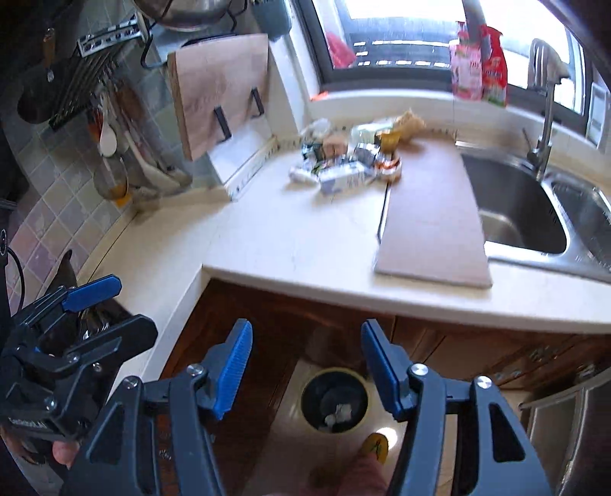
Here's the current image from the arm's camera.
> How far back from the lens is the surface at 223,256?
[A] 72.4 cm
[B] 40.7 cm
B
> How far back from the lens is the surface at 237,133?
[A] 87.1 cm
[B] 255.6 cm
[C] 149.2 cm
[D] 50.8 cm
D
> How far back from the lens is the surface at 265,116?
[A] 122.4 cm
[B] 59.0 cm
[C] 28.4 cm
B
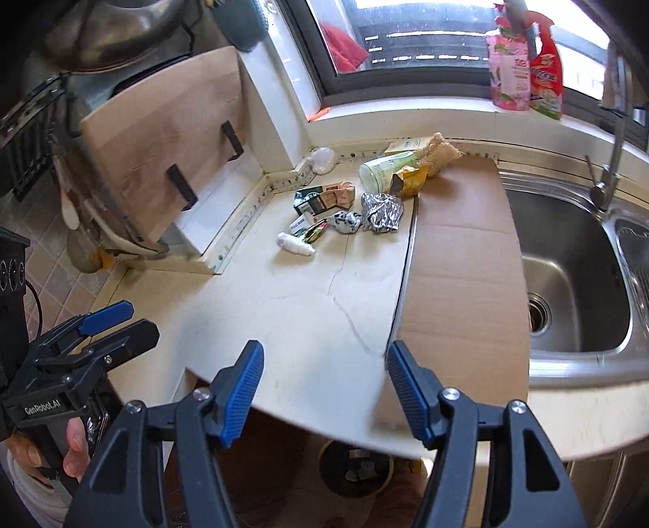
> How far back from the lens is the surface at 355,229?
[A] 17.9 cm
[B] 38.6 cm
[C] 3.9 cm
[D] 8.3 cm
B
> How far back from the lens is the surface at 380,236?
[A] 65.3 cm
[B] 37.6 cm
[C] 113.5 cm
B
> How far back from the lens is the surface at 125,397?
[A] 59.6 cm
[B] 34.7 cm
B
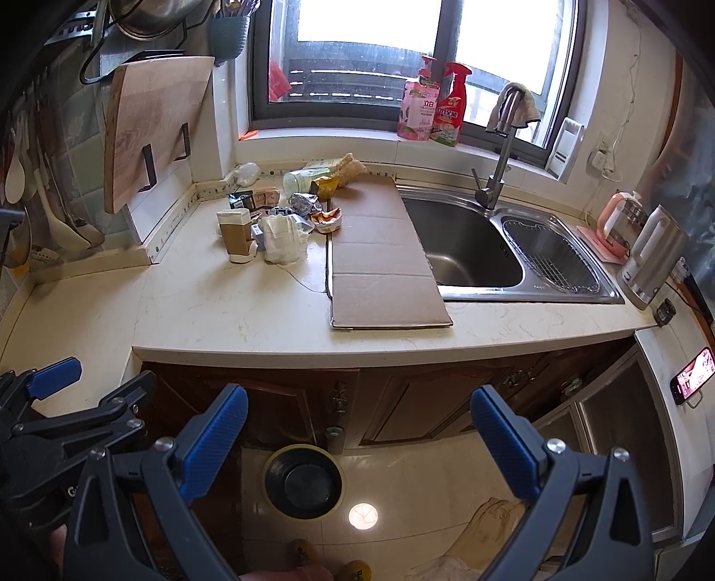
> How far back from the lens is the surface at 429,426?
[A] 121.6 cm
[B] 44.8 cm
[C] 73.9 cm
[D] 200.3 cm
C
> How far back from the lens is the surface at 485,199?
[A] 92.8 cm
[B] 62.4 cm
B
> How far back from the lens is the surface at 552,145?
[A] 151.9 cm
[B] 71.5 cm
B
